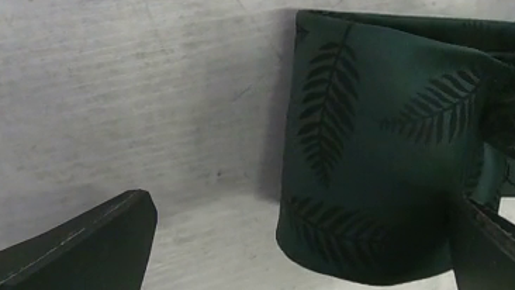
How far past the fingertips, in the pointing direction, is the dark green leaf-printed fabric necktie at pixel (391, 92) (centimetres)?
1.9 cm
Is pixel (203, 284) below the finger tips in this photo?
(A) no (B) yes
B
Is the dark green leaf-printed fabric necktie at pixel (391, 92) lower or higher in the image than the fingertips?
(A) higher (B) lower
A
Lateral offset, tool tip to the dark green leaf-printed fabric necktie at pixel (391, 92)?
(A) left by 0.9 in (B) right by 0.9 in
B
